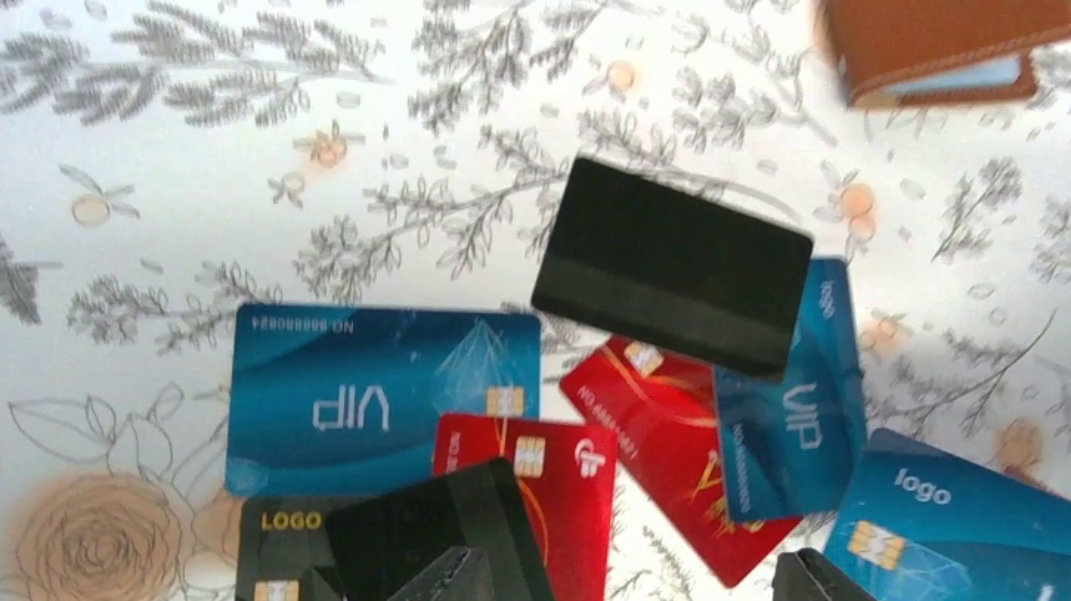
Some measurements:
In this photo, of the thin blue rectangular plastic card located at (794, 421) and the blue VIP card located at (349, 377), the more distant one is the thin blue rectangular plastic card.
The estimated depth of the black VIP card located at (463, 510) from the camera is one hundred eighty-five millimetres.
Measured across, the blue VIP card located at (349, 377) comes to fifty-three millimetres.
In real life, the blue VIP card located at (349, 377) is about eighty-five millimetres long.
